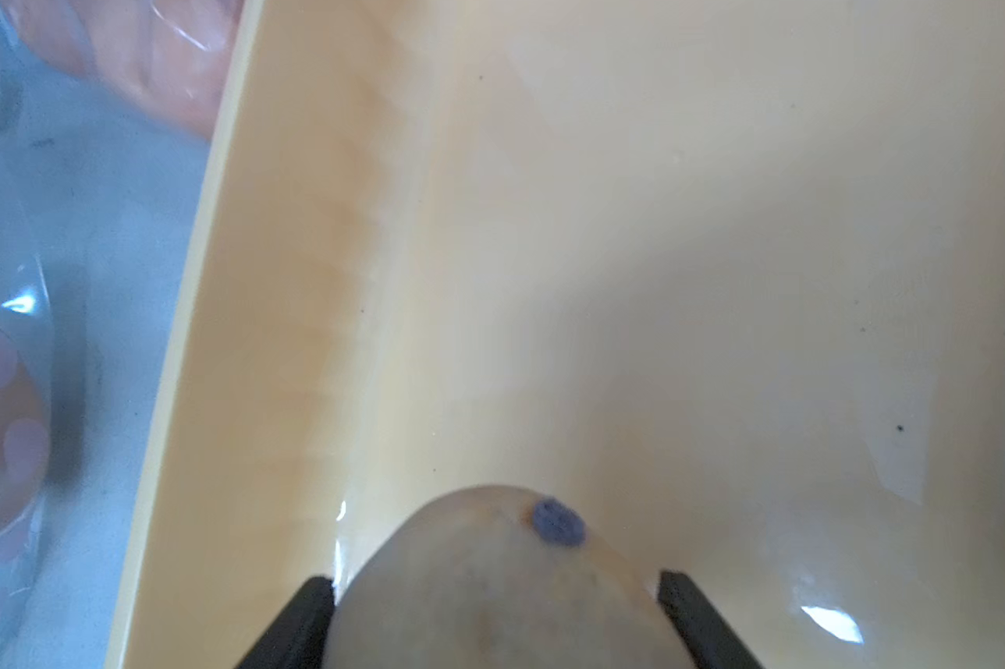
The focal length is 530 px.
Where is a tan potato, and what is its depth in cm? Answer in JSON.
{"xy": [506, 664], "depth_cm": 6.6}
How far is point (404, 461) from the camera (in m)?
0.197
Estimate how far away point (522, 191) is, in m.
0.194
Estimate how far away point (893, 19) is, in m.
0.164
